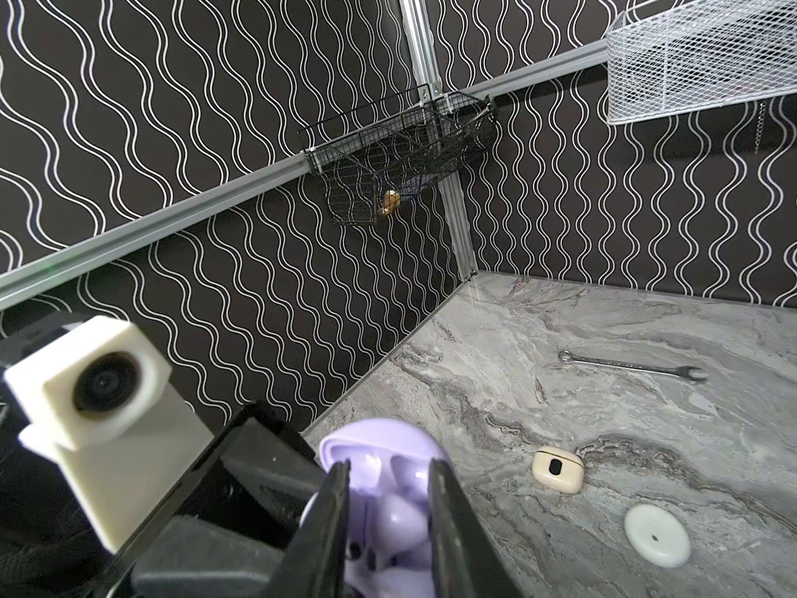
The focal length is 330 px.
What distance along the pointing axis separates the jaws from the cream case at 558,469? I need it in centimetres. 19.3 centimetres ahead.
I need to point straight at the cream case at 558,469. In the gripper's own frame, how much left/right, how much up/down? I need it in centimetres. Move 19.9 centimetres right and 25.8 centimetres down.
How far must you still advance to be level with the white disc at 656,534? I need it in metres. Approximately 0.118 metres.
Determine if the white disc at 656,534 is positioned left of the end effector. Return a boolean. False
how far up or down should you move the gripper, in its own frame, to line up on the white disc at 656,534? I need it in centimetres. Go 24.5 centimetres down.
